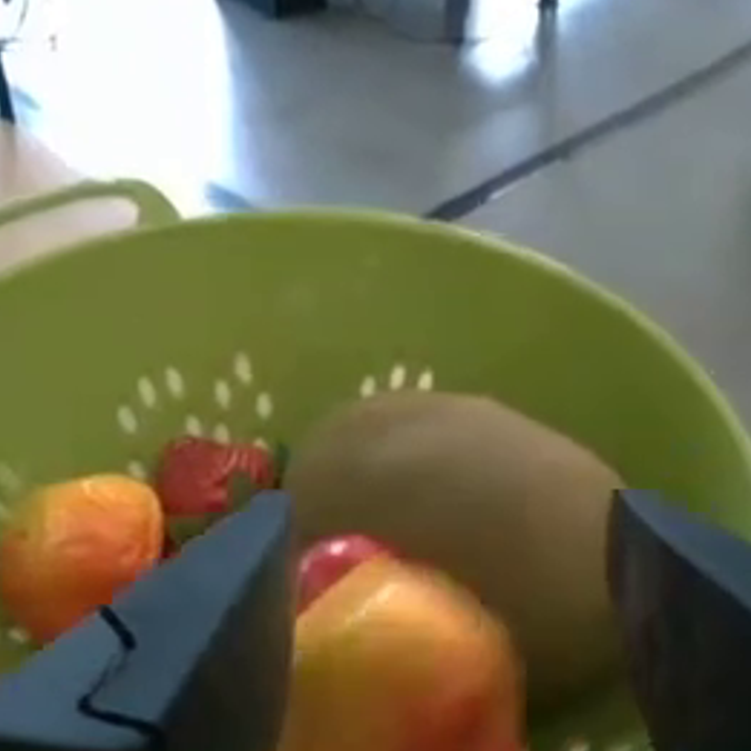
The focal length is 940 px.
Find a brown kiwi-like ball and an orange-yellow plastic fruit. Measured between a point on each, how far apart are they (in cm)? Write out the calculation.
Brown kiwi-like ball: at (435, 473), depth: about 15.2 cm
Orange-yellow plastic fruit: at (84, 530), depth: about 16.5 cm
Difference in the image plane: about 6.2 cm
Depth difference = 16.5 - 15.2 = 1.3 cm
Straight-line distance = sqrt(difference in the image plane^2 + depth difference^2) = sqrt(6.2^2 + 1.3^2) = 6.3 cm
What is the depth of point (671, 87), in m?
3.009
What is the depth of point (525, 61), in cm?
312.5
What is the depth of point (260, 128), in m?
2.692
